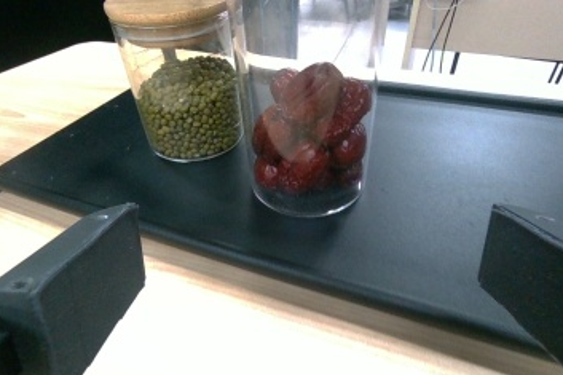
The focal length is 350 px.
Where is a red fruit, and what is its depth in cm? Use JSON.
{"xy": [348, 150], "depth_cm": 15.8}
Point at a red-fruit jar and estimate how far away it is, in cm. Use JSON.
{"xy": [308, 43], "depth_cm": 12.6}
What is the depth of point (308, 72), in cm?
13.2
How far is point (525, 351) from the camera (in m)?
0.123
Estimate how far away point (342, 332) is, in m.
0.136
